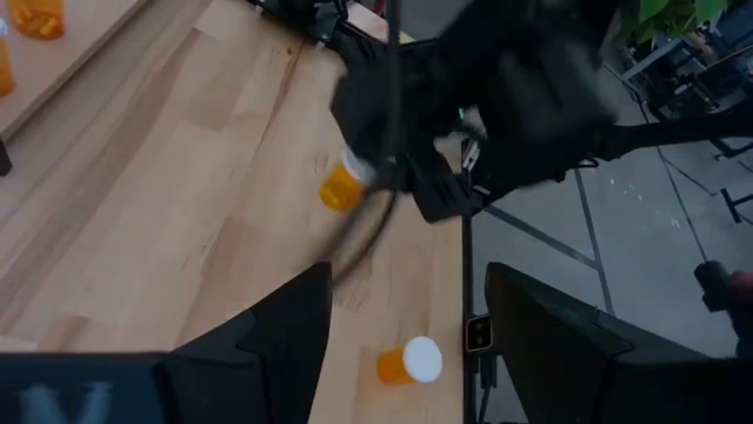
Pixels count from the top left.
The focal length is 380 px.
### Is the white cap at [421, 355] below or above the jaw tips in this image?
Below

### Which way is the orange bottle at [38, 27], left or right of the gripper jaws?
Left

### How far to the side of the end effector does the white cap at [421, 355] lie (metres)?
Right 0.033 metres

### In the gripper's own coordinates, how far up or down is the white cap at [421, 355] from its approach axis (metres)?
Down 0.215 metres

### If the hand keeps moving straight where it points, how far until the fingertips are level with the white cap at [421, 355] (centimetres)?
Approximately 22.6 centimetres

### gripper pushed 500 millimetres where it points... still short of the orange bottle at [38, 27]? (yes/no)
No

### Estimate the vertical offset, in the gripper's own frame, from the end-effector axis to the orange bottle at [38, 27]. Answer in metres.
Up 0.100 metres

